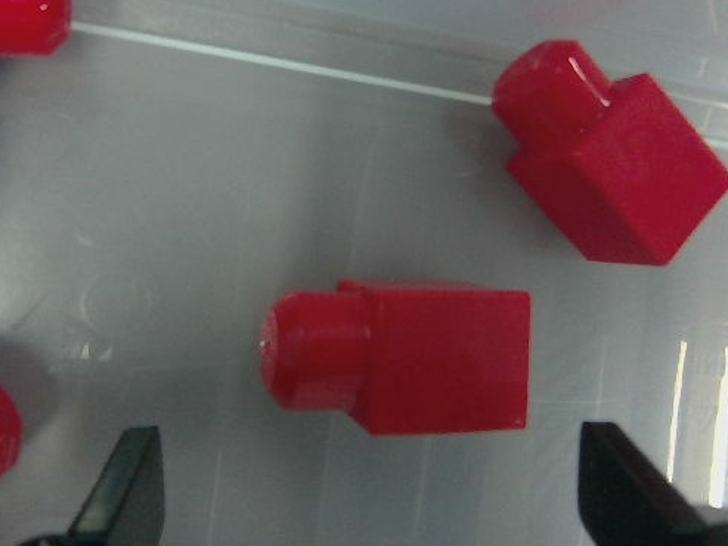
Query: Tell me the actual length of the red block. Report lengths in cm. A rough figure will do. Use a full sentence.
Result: The estimate for the length of the red block is 6cm.
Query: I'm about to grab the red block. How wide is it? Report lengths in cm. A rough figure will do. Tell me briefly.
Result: The red block is approximately 3cm in width.
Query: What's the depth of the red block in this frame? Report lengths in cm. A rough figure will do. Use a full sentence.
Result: The image puts the red block at a depth of 15cm.
